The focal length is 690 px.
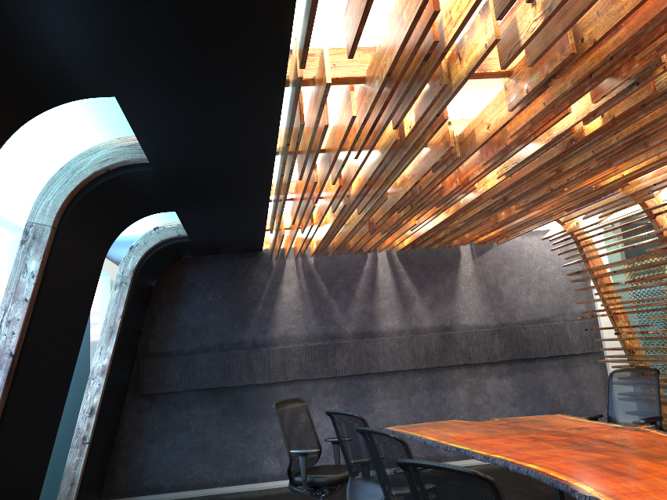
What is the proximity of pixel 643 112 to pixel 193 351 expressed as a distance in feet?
22.5

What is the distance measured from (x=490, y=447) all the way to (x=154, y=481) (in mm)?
5112

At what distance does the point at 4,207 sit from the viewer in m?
7.16

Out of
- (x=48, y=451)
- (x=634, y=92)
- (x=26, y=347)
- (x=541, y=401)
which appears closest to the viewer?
(x=634, y=92)

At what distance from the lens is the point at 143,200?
5770 mm

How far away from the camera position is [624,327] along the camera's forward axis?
26.2 ft

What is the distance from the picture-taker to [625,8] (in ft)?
8.98

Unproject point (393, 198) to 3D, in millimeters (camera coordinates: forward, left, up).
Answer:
(6396, -554, 480)

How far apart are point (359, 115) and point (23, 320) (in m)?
2.58

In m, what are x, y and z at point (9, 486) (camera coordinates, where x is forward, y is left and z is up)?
(5.03, 2.27, -1.63)

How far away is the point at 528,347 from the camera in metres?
10.0

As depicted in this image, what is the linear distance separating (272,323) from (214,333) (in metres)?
0.80

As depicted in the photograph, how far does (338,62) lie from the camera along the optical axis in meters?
3.62

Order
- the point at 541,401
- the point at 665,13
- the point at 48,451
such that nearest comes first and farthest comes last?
the point at 665,13 < the point at 48,451 < the point at 541,401

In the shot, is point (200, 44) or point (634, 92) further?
point (634, 92)

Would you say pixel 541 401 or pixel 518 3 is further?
pixel 541 401

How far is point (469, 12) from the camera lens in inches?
102

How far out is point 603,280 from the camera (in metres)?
8.57

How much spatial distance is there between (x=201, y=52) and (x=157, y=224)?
7.00 metres

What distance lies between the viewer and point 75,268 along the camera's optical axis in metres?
5.39

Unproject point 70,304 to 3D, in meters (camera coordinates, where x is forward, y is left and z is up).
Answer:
(5.49, 2.07, -0.42)

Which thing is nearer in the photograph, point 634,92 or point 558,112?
point 634,92

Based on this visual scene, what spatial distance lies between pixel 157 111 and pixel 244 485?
6761mm
